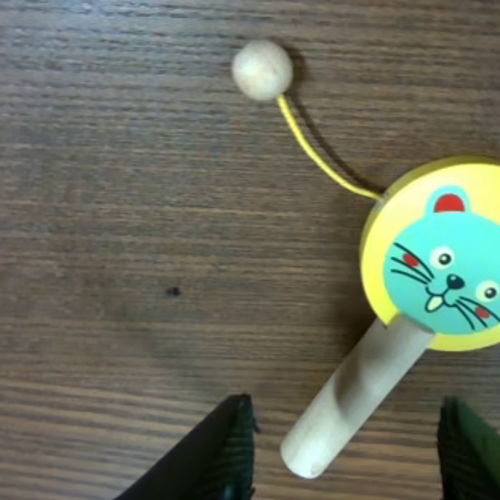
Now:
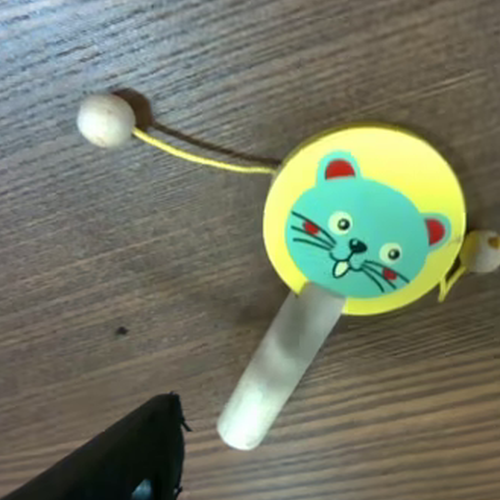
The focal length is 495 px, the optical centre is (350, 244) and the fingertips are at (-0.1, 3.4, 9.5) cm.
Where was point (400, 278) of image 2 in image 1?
[492, 317]
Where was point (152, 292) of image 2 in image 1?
[228, 264]
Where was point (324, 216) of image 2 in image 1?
[426, 249]
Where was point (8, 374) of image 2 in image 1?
[26, 295]
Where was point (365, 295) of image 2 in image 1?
[455, 331]
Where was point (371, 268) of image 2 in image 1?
[465, 304]
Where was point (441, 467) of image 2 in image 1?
out of view
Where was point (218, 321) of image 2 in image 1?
[278, 314]
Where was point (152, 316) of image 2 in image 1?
[215, 288]
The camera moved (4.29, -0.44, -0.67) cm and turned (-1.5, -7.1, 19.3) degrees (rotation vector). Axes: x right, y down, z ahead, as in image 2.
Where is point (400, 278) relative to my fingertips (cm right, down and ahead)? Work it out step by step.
Same point in image 1: (492, 317)
Lens distortion: small
With the camera's turn undone = (492, 317) rotated by (1.5, 7.1, -19.3) degrees = (575, 243)
Shift in x = 575 - 400 = 175 px
Pixels from centre = 575 - 350 = 225 px
Depth = (focal length × move right - pixels from centre × move ahead) / shift = (495 × 4.29 - 225 × (-0.67)) / 175 = (2123.55 - (-150.75)) / 175 = 2274.3 / 175 = 13.0 cm
Right of the camera = (x - centre x) × depth / focal length = (400 - 350) × 13.0 / 495 = 1.3 cm
Down from the camera = (y - centre y) × depth / focal length = (278 - 244) × 13.0 / 495 = 0.9 cm
From the fingertips = (right, down, depth) - fingertips = (1.3, 0.9, 13.0) - (-0.1, 3.4, 9.5) = (1.4, -2.5, 3.5) cm
Between the fingers? no
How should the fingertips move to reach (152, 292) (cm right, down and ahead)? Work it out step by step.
Same point in image 1: (228, 264)
Lens distortion: small
With the camera's turn undone = (228, 264) rotated by (1.5, 7.1, -19.3) degrees = (301, 279)
Shift in x = 301 - 152 = 149 px
Pixels from centre = 301 - 350 = -49 px
Depth = (focal length × move right - pixels from centre × move ahead) / shift = (495 × 4.29 - (-49) × (-0.67)) / 149 = (2123.55 - 32.83) / 149 = 2090.72 / 149 = 14.0 cm
Right of the camera = (x - centre x) × depth / focal length = (152 - 350) × 14.0 / 495 = -5.6 cm
Down from the camera = (y - centre y) × depth / focal length = (292 - 244) × 14.0 / 495 = 1.4 cm
From the fingertips = (right, down, depth) - fingertips = (-5.6, 1.4, 14.0) - (-0.1, 3.4, 9.5) = (-5.5, -2.0, 4.5) cm
Between the fingers? no
